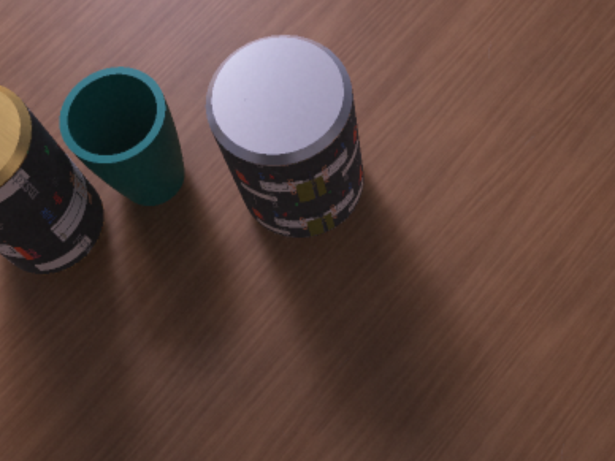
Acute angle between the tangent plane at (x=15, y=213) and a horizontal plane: 90 deg
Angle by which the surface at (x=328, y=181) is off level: 90 deg
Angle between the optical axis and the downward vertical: 22 deg
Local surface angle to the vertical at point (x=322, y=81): 90 deg
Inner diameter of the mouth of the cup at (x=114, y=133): 4.9 cm
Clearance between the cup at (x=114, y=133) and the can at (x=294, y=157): 2.8 cm
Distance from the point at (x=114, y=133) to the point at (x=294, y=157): 15.1 cm
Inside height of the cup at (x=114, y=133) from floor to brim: 8.0 cm
